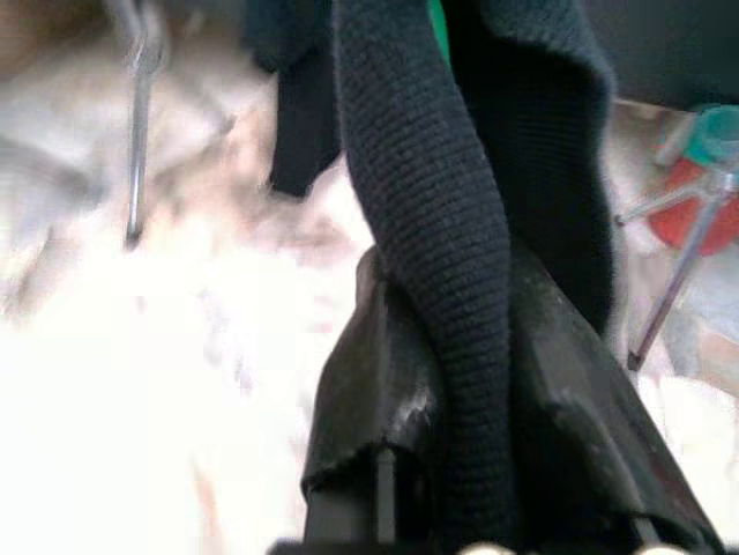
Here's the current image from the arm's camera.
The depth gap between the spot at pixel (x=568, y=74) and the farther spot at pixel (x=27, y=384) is 67.6 cm.
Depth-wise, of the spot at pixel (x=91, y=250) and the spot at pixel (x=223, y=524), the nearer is the spot at pixel (x=223, y=524).
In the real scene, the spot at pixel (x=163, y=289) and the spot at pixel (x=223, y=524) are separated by 42.7 cm, point to point.
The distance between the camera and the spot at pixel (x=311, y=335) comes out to 87.6 cm.
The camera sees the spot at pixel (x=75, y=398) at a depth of 74.8 cm.
